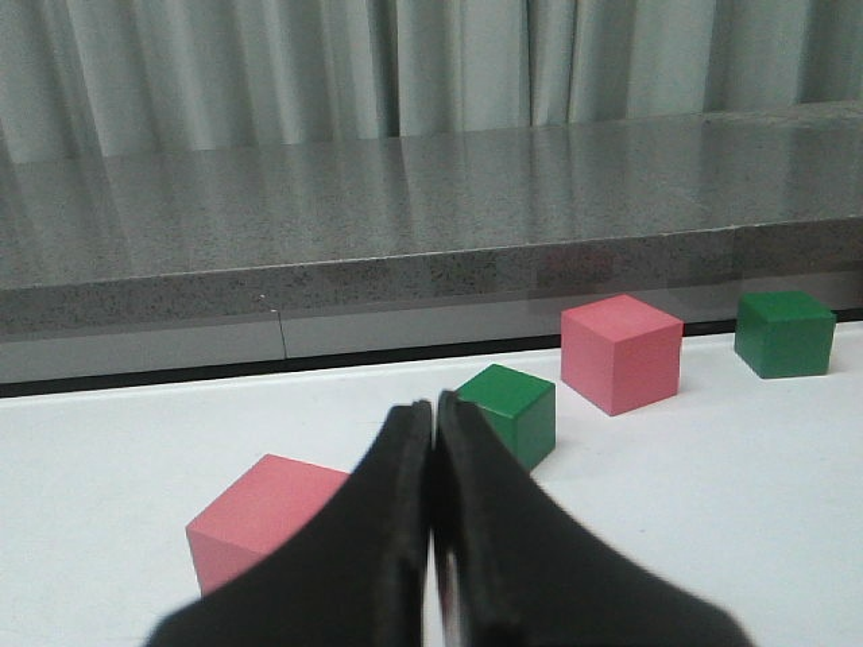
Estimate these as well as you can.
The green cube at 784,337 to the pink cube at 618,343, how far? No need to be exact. 135 mm
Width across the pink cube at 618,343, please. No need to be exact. 82 mm
